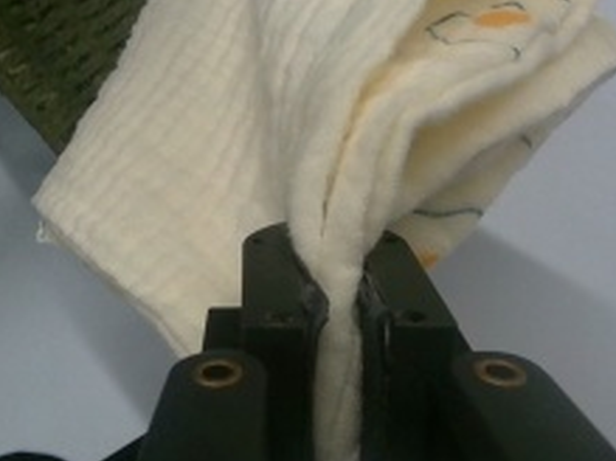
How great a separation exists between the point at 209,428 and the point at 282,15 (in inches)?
3.70

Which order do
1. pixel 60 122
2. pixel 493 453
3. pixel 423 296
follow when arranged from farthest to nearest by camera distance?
pixel 60 122 > pixel 423 296 > pixel 493 453

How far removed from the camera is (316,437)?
85mm

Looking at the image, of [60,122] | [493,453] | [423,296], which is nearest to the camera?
[493,453]

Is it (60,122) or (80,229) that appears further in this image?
(60,122)

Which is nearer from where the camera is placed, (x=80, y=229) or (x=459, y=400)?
(x=459, y=400)

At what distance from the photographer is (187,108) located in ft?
0.510

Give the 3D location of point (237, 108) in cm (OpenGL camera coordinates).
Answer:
(-1.7, 3.0, -14.8)

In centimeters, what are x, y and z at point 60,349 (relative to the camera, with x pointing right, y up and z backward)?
(-11.3, -5.5, -27.2)

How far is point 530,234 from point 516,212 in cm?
1.2

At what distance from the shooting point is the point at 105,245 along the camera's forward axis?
0.452 feet

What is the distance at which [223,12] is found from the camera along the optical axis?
0.164 meters

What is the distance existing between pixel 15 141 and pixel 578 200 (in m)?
0.322

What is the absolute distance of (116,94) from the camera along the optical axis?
16.5cm

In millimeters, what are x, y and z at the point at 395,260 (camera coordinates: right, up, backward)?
(13, -5, -95)

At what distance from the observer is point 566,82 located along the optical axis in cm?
11.6

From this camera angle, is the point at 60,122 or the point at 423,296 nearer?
the point at 423,296

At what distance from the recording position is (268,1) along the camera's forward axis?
0.449 feet

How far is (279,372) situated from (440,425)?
0.021 metres

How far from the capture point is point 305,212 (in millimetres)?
95

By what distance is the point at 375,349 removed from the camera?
0.263ft

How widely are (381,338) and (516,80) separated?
5.3cm

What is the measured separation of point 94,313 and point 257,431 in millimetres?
236
